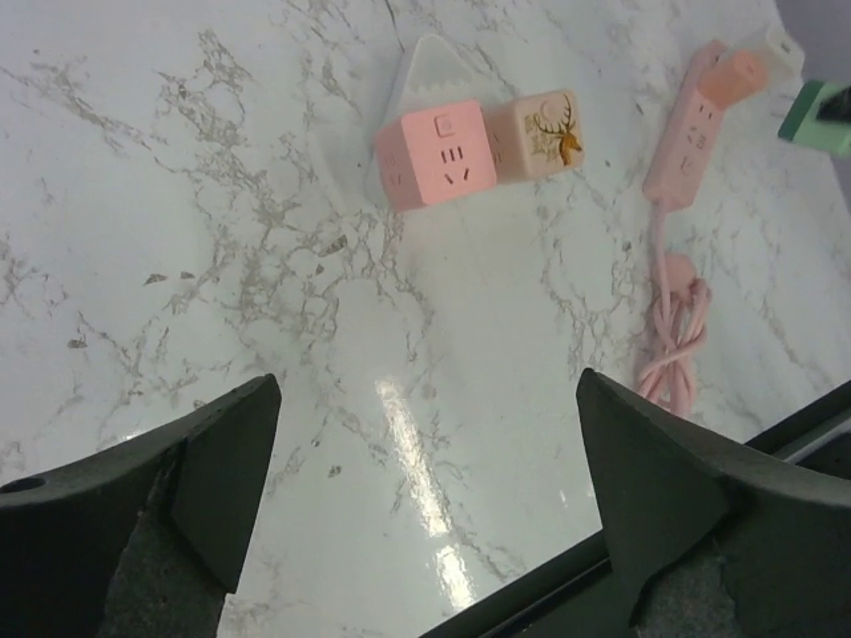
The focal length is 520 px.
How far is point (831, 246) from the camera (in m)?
0.615
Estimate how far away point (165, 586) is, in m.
0.086
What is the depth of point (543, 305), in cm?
46.1
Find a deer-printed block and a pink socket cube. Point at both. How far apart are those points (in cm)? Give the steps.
Deer-printed block: at (533, 132), depth ≈ 36.5 cm
Pink socket cube: at (435, 160), depth ≈ 33.6 cm
Offset across the image ≈ 7.5 cm
Depth offset = 36.5 − 33.6 = 2.9 cm
Total distance = √(offset across the image² + depth offset²) = √(7.5² + 2.9²) = 8.0 cm
